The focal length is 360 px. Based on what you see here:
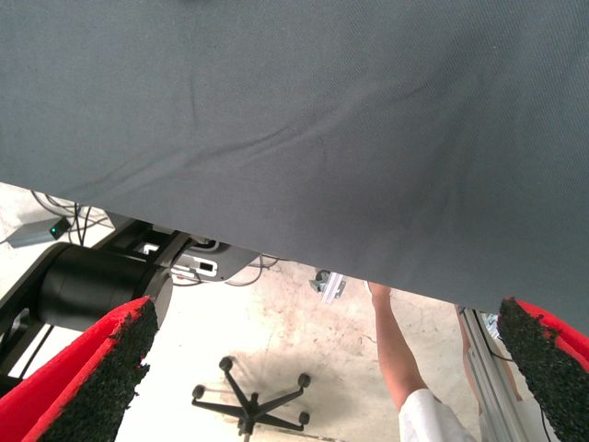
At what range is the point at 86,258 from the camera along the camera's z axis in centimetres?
51.5

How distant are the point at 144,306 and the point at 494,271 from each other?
235mm

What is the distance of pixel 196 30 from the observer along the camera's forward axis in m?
0.18

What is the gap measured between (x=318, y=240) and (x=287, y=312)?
1491 millimetres

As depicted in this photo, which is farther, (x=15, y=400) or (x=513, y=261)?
(x=513, y=261)

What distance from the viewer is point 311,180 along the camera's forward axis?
219 millimetres

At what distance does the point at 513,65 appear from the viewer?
17.4 centimetres

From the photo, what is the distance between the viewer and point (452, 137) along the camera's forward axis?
0.20 meters

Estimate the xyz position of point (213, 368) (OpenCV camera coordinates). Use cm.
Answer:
(-48.0, 79.5, 199.1)

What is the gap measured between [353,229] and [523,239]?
4.36 inches

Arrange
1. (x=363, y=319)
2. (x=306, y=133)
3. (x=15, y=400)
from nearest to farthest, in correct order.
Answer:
1. (x=15, y=400)
2. (x=306, y=133)
3. (x=363, y=319)

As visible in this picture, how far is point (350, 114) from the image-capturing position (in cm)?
19.5

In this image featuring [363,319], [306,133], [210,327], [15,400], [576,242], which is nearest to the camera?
[15,400]

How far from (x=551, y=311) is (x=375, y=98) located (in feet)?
0.69

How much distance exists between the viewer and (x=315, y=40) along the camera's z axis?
0.17 meters

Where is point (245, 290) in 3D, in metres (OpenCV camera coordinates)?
(-0.242, 0.286, 1.624)

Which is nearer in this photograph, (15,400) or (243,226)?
(15,400)

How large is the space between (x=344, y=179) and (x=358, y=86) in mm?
55

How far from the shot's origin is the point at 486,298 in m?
0.26

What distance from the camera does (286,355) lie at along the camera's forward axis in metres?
1.87

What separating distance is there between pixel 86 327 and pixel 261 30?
19.45 inches

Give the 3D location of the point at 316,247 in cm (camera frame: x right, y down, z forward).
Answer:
(1.2, 1.4, 24.9)

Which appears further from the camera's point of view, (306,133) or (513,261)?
(513,261)
